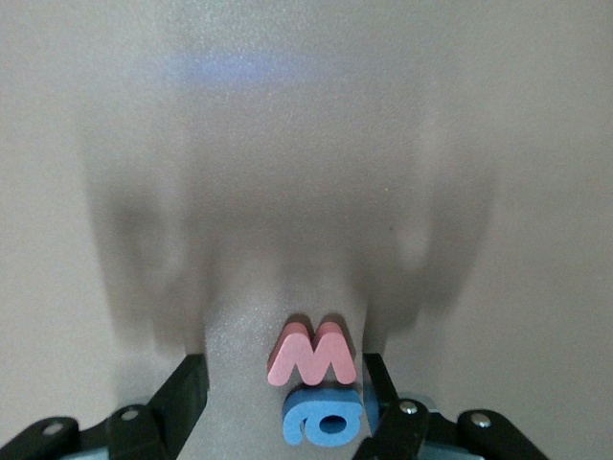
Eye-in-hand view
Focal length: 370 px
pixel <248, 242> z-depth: 0.14 m.
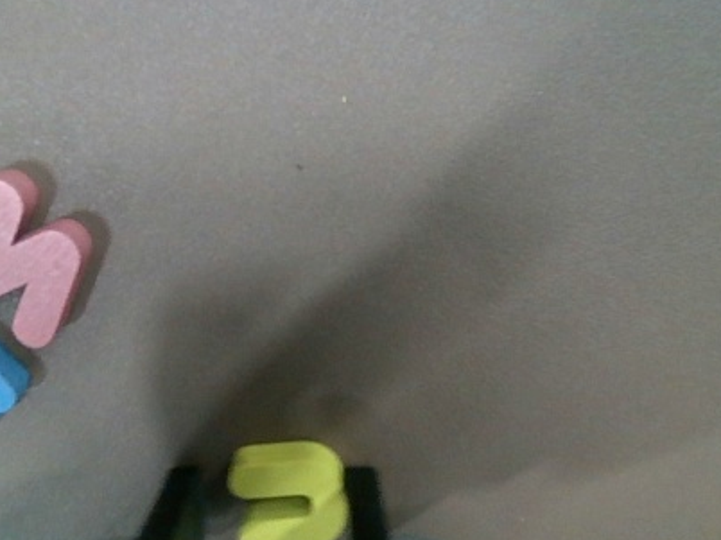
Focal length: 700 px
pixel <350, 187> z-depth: 0.13 m.
